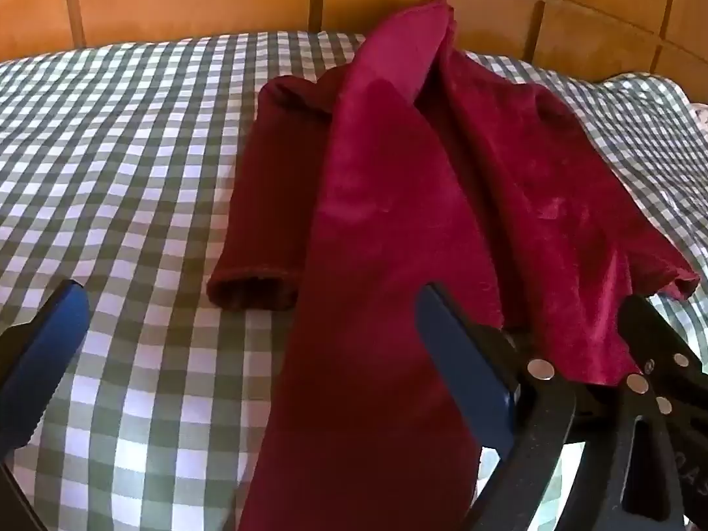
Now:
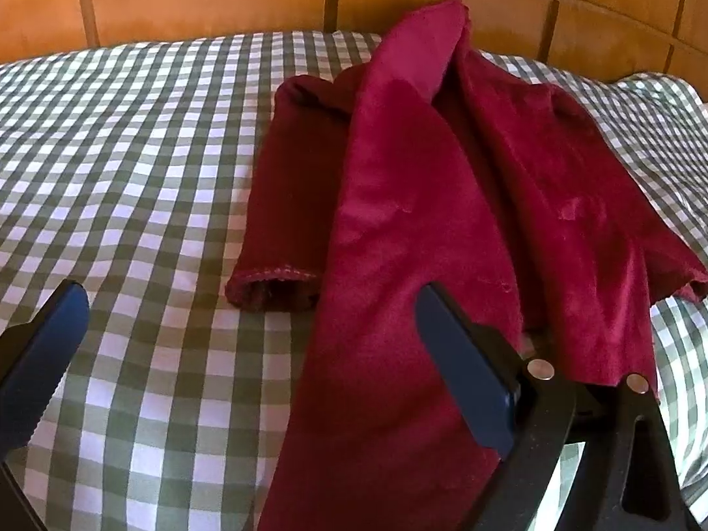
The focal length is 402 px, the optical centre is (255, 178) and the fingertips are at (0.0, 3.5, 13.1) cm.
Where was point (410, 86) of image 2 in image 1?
[392, 87]
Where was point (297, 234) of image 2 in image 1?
[277, 233]
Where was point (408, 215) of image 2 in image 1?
[387, 215]
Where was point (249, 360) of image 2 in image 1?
[230, 357]
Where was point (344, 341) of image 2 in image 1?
[324, 339]
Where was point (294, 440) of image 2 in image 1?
[275, 435]
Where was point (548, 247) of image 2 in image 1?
[530, 247]
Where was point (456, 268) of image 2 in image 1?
[436, 267]
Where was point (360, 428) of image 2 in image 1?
[339, 424]
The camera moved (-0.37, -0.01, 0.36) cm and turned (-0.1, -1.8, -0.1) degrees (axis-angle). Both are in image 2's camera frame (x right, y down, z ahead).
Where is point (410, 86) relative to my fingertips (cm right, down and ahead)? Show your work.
In image 1: (392, 87)
Lens distortion: small
Corrected for the turn = (392, 87) rotated by (0.1, 1.8, 0.1) degrees = (406, 85)
Parallax in x = 406 - 410 = -4 px, too small to triangulate
Depth: about 30.5 cm
Right of the camera: about 12.7 cm
Down from the camera: about -7.5 cm
From the fingertips = (right, down, depth) - fingertips = (12.7, -7.5, 30.5) - (0.0, 3.5, 13.1) = (12.7, -11.0, 17.4) cm
Would the fingertips close on that exact spot? no
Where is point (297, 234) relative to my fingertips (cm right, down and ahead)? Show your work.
In image 1: (277, 233)
Lens distortion: small
Corrected for the turn = (277, 233) rotated by (0.1, 1.8, 0.1) degrees = (290, 232)
Parallax in x = 290 - 297 = -7 px, too small to triangulate
Depth: about 25.0 cm
Right of the camera = (x - centre x) * depth / focal length = (297 - 255) * 25.0 / 402 = 2.6 cm
Down from the camera = (y - centre y) * depth / focal length = (234 - 178) * 25.0 / 402 = 3.5 cm
From the fingertips = (right, down, depth) - fingertips = (2.6, 3.5, 25.0) - (0.0, 3.5, 13.1) = (2.6, 0.0, 11.9) cm
Would the fingertips close on that exact spot? no
